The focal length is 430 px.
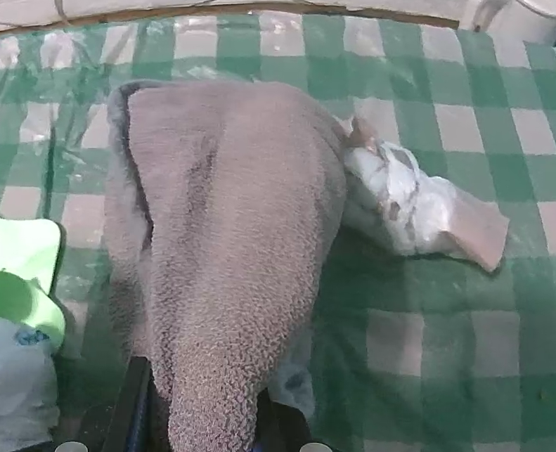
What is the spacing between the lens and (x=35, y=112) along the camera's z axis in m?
0.267

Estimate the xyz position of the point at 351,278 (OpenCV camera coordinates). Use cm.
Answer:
(3.9, 2.7, 22.7)

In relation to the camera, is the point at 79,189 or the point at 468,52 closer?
the point at 79,189

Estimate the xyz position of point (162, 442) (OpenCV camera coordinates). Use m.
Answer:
(-0.025, 0.049, 0.087)

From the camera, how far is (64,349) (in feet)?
0.668

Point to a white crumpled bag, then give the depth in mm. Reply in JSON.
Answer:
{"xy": [409, 209], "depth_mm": 200}

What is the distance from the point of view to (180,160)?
0.147 meters

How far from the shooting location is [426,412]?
193mm

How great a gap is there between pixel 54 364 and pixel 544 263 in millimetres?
284

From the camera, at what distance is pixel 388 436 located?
0.188m

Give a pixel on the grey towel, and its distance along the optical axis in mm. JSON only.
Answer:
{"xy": [226, 244], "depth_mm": 113}

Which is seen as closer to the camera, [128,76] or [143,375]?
[143,375]

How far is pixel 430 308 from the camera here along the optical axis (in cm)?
21.7

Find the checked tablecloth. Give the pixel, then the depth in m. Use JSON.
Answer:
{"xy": [493, 370], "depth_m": 0.200}

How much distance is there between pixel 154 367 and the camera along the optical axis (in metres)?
0.099

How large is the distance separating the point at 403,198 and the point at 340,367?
87mm

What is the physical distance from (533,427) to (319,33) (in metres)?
0.273

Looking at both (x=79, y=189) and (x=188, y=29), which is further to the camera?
(x=188, y=29)

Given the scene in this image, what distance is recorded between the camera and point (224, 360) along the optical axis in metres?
0.089

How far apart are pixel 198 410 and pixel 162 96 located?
0.141 metres
